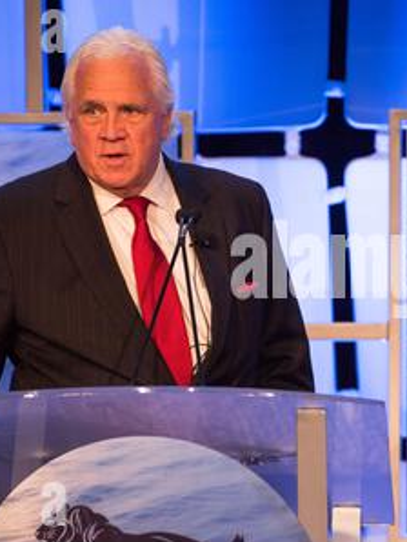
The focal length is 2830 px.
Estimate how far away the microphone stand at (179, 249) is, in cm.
563.3
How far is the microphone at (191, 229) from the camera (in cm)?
566.4
